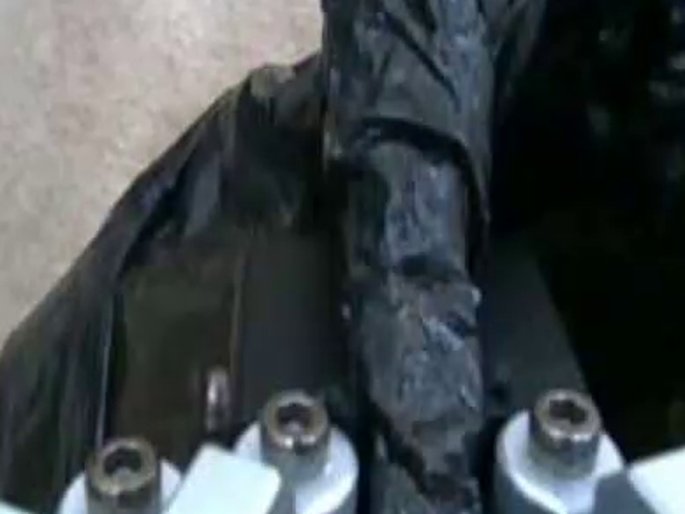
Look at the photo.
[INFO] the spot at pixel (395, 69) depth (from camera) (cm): 10.7
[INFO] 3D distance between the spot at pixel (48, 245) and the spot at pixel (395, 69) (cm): 38.7
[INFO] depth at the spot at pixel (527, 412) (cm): 9.1
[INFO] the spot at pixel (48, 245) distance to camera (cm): 45.7
